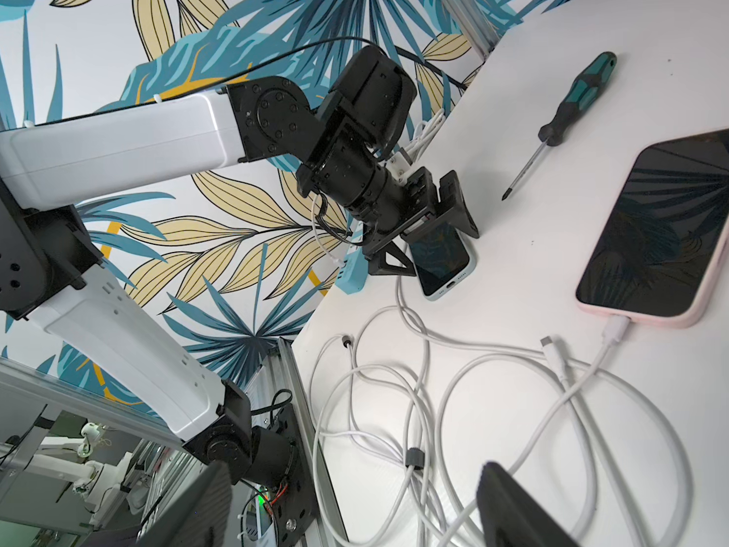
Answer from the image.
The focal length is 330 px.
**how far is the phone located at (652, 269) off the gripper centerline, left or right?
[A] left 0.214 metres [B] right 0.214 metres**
B

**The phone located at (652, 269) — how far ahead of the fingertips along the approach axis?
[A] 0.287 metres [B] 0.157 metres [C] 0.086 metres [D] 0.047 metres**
B

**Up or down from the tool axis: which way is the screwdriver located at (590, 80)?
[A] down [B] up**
B

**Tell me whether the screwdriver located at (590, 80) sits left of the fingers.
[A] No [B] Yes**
A

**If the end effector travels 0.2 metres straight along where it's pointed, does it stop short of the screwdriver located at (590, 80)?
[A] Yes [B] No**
A

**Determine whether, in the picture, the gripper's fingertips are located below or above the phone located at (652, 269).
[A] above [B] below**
B

